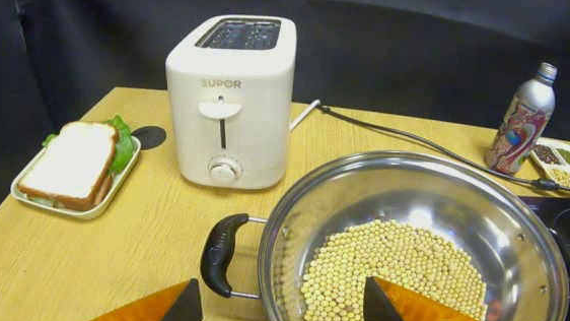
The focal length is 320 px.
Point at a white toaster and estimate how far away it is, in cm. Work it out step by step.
Position in the image: (231, 103)
Opposite edges: (170, 98), (290, 104)
Size in pixels = √((290 - 170)² + (104 - 98)²) = 120 px
Actual size ≈ 10.9 cm
Depth = focal length × actual size / size in pixels = 320 × 10.9 / 120 = 29.1 cm
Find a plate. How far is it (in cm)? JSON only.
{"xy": [81, 214], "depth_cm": 26.0}
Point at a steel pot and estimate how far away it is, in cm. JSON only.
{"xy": [418, 191], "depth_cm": 30.0}
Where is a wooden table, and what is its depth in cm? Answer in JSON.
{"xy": [71, 262], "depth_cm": 23.2}
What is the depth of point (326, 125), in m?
0.46
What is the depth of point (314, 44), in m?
0.55
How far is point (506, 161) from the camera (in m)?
0.38
